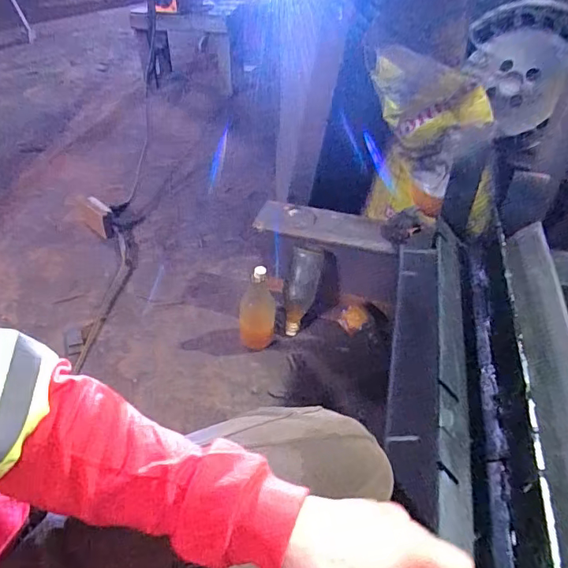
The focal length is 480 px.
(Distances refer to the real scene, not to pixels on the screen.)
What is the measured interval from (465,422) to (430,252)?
0.352 m

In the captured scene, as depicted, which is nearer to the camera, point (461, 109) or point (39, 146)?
point (461, 109)

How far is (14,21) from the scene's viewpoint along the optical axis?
229.6 cm

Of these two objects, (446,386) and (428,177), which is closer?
(446,386)

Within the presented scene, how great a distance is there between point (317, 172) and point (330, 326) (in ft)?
1.249

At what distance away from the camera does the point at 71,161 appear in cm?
143.6

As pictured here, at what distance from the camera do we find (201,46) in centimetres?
191.4

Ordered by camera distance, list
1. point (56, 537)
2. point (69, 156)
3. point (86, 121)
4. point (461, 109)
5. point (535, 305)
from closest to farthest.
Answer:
point (56, 537), point (535, 305), point (461, 109), point (69, 156), point (86, 121)

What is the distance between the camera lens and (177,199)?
133.6 centimetres

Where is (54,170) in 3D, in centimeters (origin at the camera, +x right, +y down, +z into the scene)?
(-69.5, -34.6, 140.6)

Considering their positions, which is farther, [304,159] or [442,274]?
[304,159]

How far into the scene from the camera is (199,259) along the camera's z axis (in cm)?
113.8

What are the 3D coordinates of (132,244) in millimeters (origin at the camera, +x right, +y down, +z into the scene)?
(-376, -97, 1165)

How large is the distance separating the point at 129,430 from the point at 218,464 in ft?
0.215

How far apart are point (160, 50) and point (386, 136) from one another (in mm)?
1373

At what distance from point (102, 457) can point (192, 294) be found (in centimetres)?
77.0

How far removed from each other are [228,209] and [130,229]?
268mm

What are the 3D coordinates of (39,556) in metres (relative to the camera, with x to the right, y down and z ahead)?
(-0.175, 0.195, 0.333)

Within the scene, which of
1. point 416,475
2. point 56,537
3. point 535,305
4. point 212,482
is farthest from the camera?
point 535,305

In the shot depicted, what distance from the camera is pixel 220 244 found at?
1.176 metres

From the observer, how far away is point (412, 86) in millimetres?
858

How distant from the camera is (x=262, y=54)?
1886 mm

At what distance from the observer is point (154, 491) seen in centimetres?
29.5
